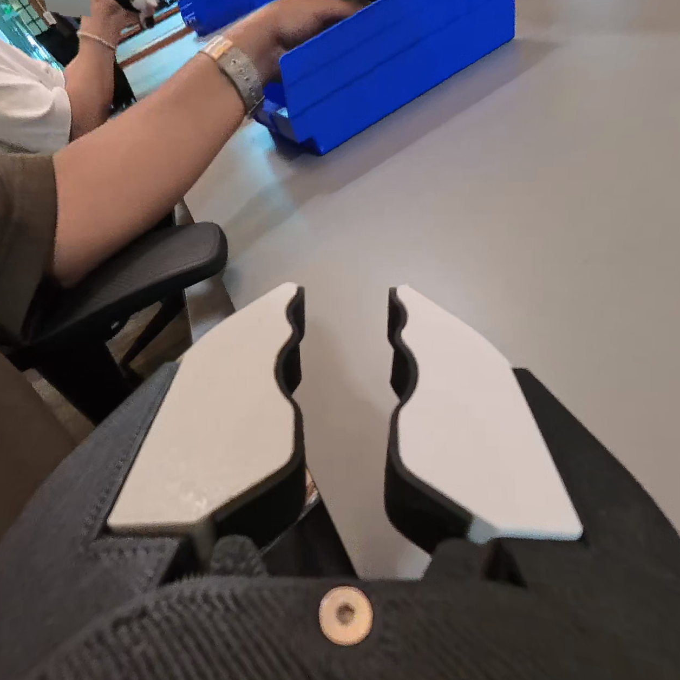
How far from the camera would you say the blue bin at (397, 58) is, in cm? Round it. about 42 cm
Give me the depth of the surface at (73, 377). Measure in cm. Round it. about 39 cm
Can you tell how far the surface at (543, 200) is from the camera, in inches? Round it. about 11 in
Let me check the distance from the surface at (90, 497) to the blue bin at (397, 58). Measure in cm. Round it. about 47 cm
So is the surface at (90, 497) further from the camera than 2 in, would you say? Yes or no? yes
